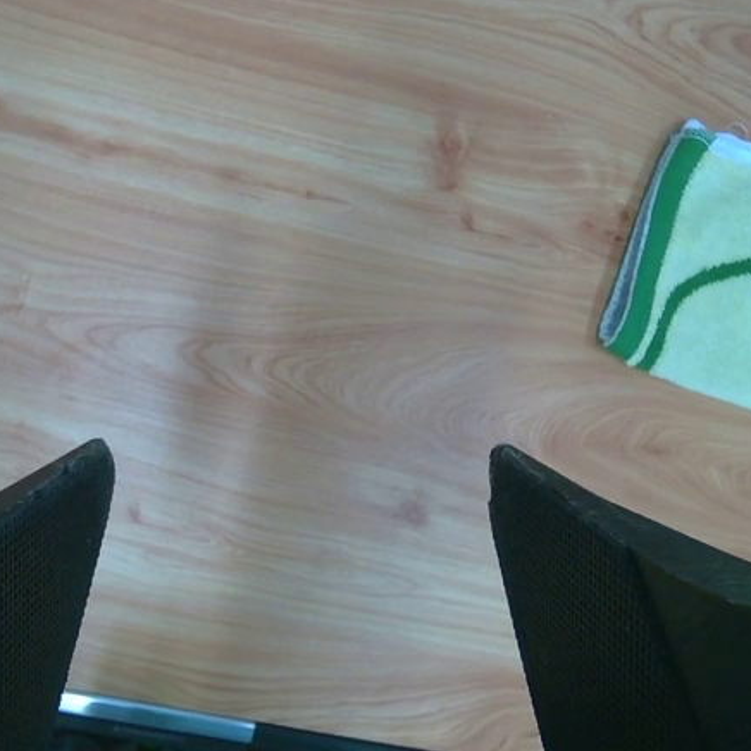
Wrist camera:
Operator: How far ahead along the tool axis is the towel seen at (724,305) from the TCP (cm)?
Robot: around 15.5 cm
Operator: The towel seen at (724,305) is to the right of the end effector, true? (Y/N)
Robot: Y
